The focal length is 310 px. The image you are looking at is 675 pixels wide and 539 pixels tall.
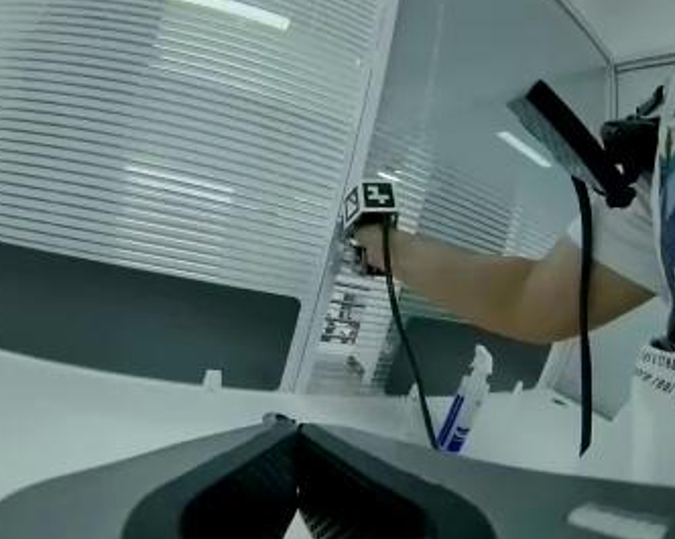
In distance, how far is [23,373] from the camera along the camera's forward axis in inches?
15.65

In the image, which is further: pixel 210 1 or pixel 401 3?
pixel 401 3

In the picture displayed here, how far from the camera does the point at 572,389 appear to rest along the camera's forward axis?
1.202m

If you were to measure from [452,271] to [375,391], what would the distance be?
1.757ft

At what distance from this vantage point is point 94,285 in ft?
1.590

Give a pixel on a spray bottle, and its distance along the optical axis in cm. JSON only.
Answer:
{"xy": [466, 395], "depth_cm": 62.3}

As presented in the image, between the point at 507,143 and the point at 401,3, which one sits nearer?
the point at 401,3

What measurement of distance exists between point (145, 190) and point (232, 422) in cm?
49.7

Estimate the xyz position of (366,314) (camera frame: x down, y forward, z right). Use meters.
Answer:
(0.114, 0.781, 0.076)

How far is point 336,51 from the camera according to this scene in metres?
0.642

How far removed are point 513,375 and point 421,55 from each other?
110.6 centimetres

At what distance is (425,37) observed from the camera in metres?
0.731

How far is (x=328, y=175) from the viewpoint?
68.1 cm

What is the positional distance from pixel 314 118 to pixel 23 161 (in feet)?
2.055

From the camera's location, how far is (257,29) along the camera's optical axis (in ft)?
1.837

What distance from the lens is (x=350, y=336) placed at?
0.774 m

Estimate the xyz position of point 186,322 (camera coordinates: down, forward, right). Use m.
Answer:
(0.109, 0.573, -0.308)

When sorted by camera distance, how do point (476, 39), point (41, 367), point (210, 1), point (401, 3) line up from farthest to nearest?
point (476, 39) > point (401, 3) > point (210, 1) > point (41, 367)
